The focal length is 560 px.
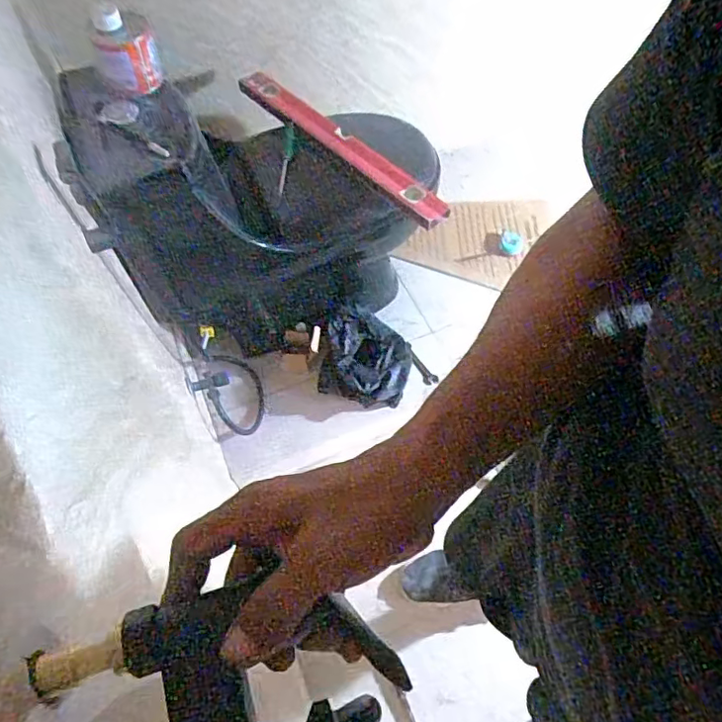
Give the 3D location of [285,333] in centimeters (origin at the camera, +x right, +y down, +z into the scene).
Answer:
(-18.1, -6.5, 135.2)

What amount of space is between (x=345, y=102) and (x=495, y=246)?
588 mm

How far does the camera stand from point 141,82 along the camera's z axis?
3.143ft

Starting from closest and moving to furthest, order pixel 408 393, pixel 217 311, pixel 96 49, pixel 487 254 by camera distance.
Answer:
pixel 96 49 < pixel 217 311 < pixel 408 393 < pixel 487 254

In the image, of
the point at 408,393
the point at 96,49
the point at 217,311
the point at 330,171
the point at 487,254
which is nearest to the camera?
the point at 96,49

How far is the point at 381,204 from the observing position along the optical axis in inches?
43.91

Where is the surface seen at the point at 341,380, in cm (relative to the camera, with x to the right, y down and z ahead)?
(-4.4, 4.4, 127.9)

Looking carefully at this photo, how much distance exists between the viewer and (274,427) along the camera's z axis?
1.311 metres

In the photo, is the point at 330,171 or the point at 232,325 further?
the point at 232,325

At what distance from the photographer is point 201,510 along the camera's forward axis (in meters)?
1.268

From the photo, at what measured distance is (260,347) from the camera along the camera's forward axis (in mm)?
1345

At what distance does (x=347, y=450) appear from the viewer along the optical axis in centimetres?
138.0

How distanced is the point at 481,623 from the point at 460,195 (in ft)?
4.140

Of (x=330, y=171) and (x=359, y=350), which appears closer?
(x=330, y=171)

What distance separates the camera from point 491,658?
1.175 meters

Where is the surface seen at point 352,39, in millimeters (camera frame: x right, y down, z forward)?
(-20, -774, 1357)

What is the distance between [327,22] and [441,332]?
763 mm

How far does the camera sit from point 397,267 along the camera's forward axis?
4.852 feet

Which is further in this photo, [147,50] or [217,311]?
[217,311]

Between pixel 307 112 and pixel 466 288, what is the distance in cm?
60.9

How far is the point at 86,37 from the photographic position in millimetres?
879

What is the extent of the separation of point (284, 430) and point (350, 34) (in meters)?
0.953

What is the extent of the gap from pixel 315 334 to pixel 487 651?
0.781m
